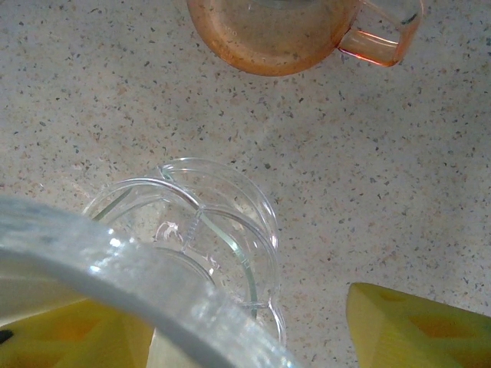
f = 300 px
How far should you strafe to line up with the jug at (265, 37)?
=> That's 1.0 centimeters right.
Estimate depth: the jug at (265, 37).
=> That's 19.1 centimeters.
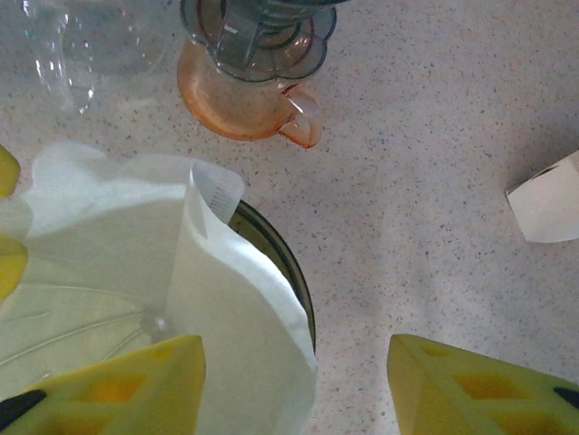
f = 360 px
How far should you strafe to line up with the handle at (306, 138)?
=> That's 0.9 centimeters right.
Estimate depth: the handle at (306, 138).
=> That's 26.3 centimeters.
